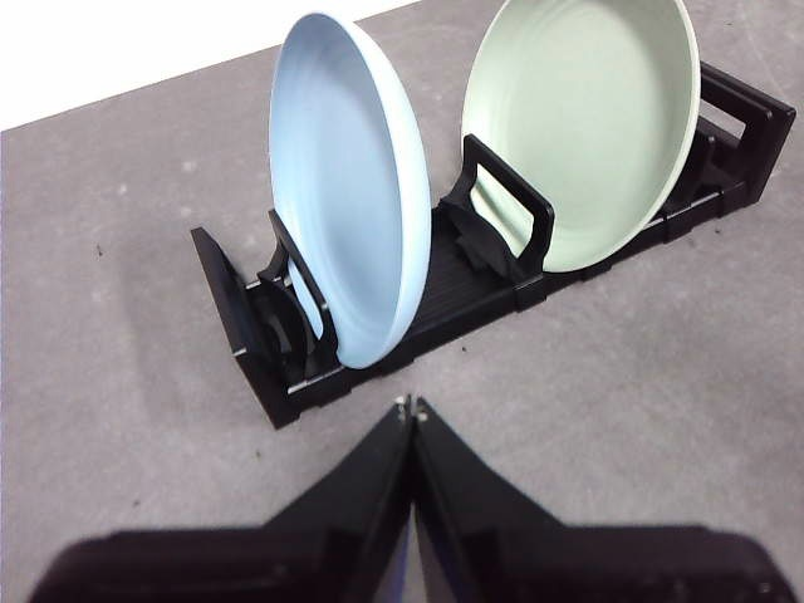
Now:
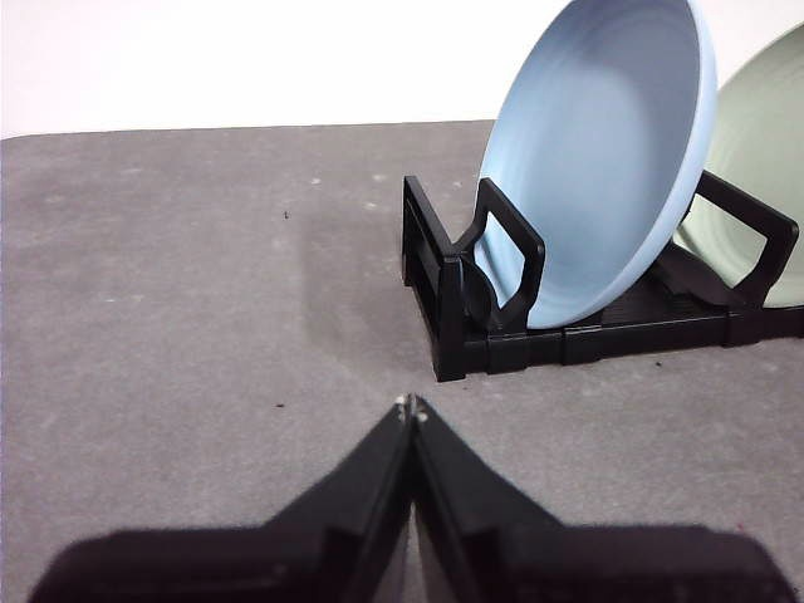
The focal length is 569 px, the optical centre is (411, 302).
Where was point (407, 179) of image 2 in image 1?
[195, 232]
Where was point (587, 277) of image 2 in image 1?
[378, 308]
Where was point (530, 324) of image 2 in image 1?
[341, 360]
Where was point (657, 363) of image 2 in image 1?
[463, 348]
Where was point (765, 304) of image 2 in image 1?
[544, 269]
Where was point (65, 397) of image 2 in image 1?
out of view
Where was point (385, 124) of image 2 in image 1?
[185, 76]
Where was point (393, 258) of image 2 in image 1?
hidden
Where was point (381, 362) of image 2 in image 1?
[221, 422]
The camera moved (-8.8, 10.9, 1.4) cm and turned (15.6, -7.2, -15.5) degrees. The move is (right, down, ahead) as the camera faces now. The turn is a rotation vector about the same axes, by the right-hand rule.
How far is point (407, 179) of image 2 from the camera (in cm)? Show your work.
Match in image 1: (195, 232)
Lens distortion: small
Corrected for the turn = (195, 232) rotated by (-15.6, 7.2, 15.5) degrees = (279, 342)
Shift in y = 342 - 179 = 163 px
Pixels from centre = 342 - 302 = 40 px
Depth = (focal length · move down - pixels from centre · move ahead) / shift = (569 · 10.9 - 40 · 1.4) / 163 = (6202.1 - 56) / 163 = 6146.1 / 163 = 37.7 cm
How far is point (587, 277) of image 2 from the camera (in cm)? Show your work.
Match in image 1: (378, 308)
Lens distortion: small
Corrected for the turn = (378, 308) rotated by (-15.6, 7.2, 15.5) degrees = (427, 466)
Shift in y = 466 - 277 = 189 px
Pixels from centre = 466 - 302 = 164 px
Depth = (focal length · move down - pixels from centre · move ahead) / shift = (569 · 10.9 - 164 · 1.4) / 189 = (6202.1 - 229.6) / 189 = 5972.5 / 189 = 31.6 cm
